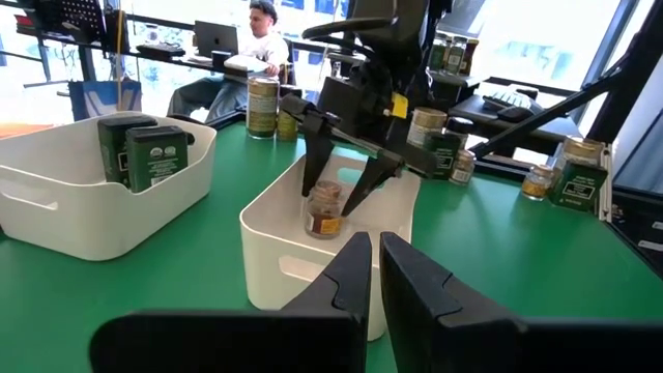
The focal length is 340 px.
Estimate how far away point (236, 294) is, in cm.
29.6
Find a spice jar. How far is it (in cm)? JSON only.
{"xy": [323, 222], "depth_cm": 37.4}
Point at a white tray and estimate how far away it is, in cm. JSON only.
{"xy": [69, 212], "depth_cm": 27.5}
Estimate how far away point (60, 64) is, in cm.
317.7
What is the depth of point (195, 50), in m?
2.25
